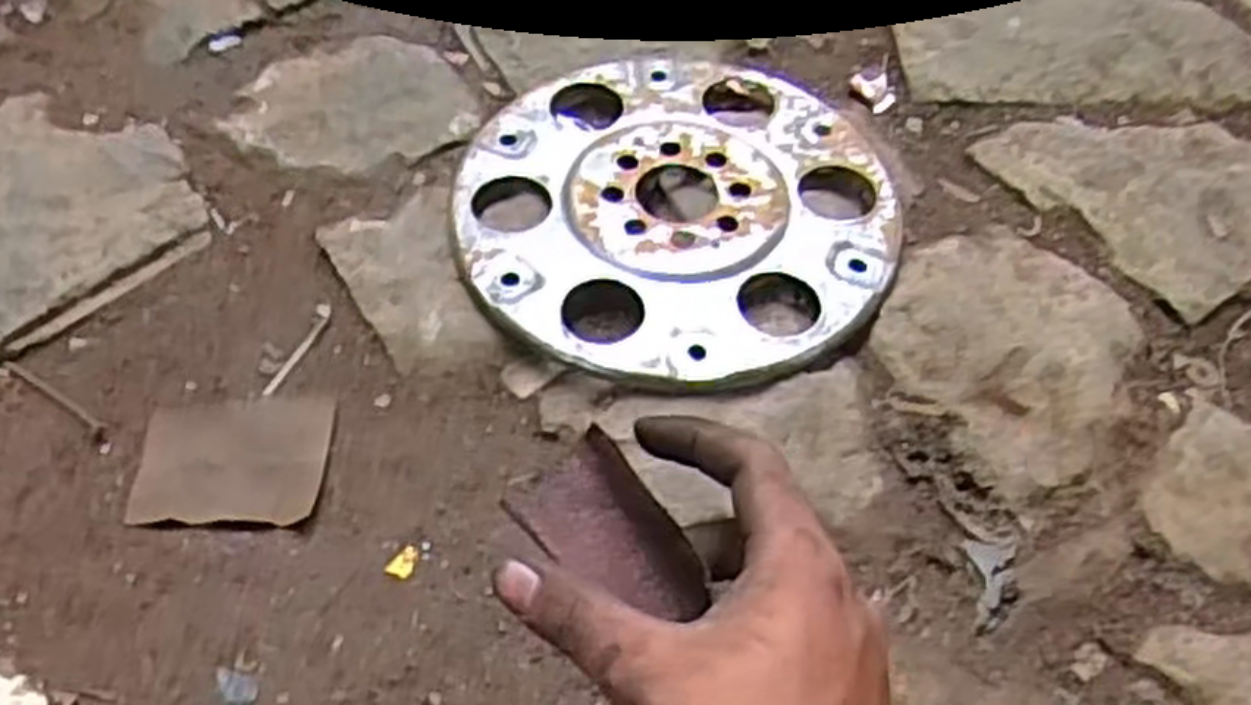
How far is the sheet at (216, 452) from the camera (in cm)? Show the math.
Edges: (140, 456), (328, 460)
True span ≈ 9.8 cm
Apparent span = √((328 - 140)² + (460 - 456)²) = 188 px
Focal length ≈ 1150 px
Depth = focal length · true span / apparent span = 1150 · 9.8 / 188 = 59.9 cm
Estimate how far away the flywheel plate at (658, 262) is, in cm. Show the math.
Edges: (451, 224), (902, 224)
True span ≈ 27.2 cm
Apparent span = 902 - 451 = 451 px
Depth = focal length · true span / apparent span = 1150 · 27.2 / 451 = 69.4 cm
